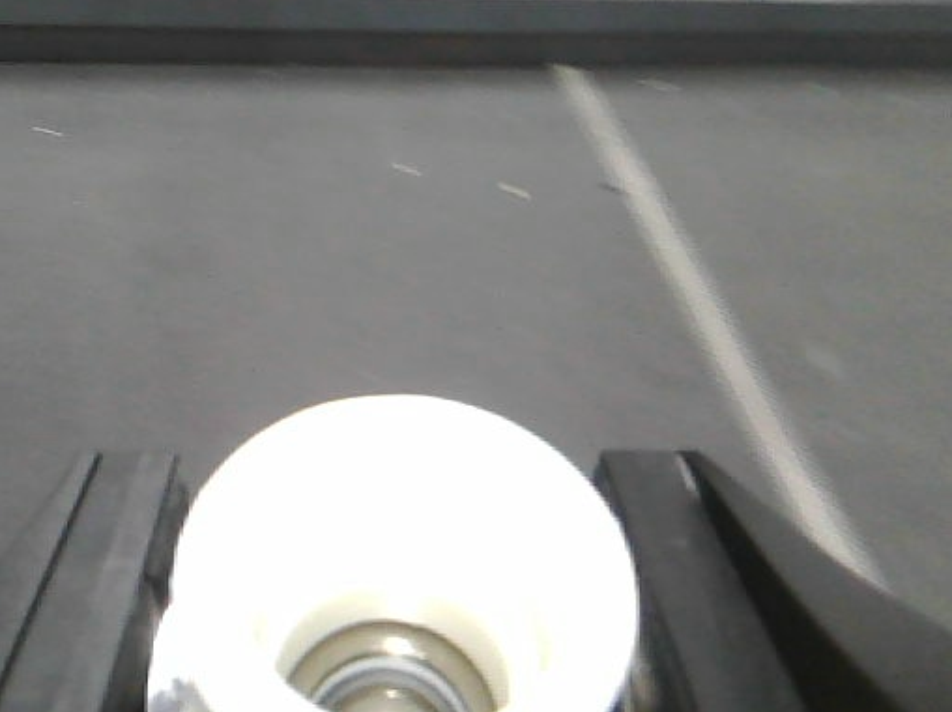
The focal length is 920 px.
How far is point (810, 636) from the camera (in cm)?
7.7
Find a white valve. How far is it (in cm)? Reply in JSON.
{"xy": [401, 567], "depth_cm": 11.6}
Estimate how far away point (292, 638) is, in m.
0.108
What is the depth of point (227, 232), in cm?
72.7
